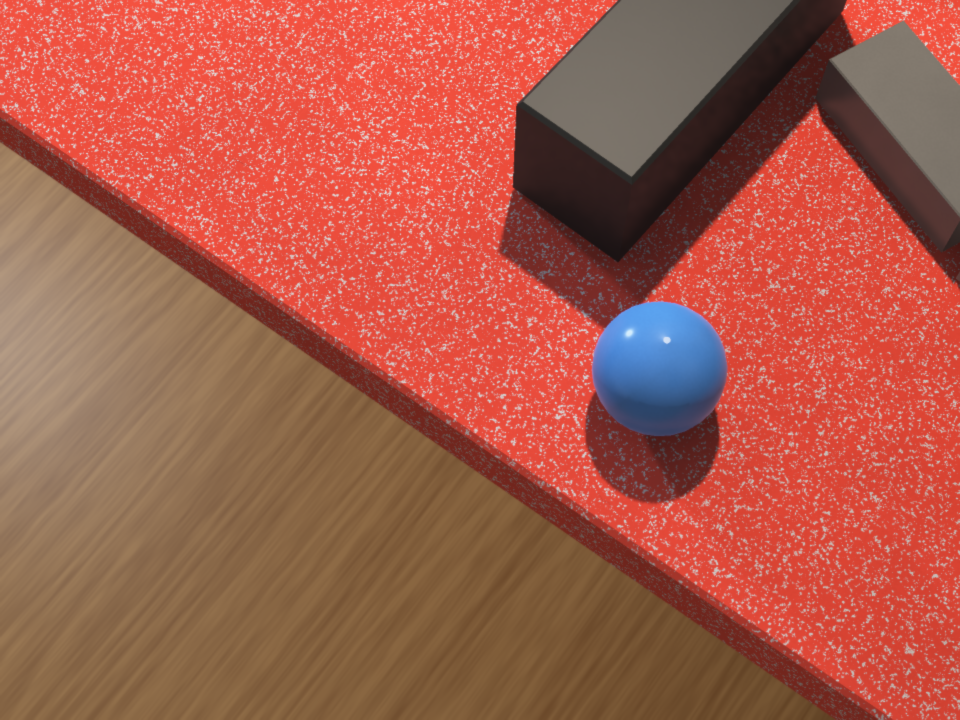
How much more remote from the camera is the spot at pixel (23, 461) than the spot at pixel (647, 334)?
A: 75.6 inches
B: 271.5 inches
C: 143.2 inches
D: 39.9 inches
D
10 inches — is the ball at (659, 368) closer than that to the camera?
A: Yes
B: No
B
Is the spot at pixel (24, 333) less than 20 inches from the camera?
A: No
B: Yes
A
is the camera less than 46 inches away from the spot at pixel (307, 179)
A: No
B: Yes
B
At what distance from the camera does the spot at pixel (604, 4) appear?
A: 6.6 inches
B: 23.0 inches
C: 12.3 inches
B
